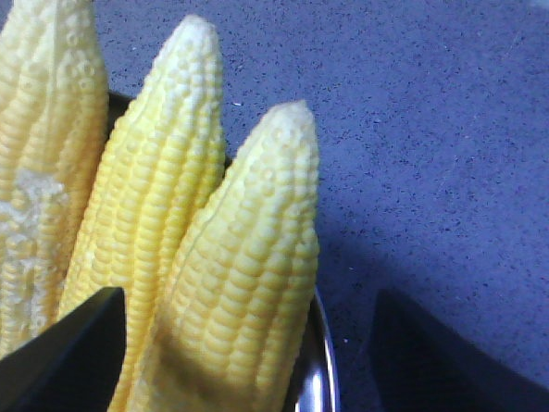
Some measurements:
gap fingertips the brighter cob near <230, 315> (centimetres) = 0.7
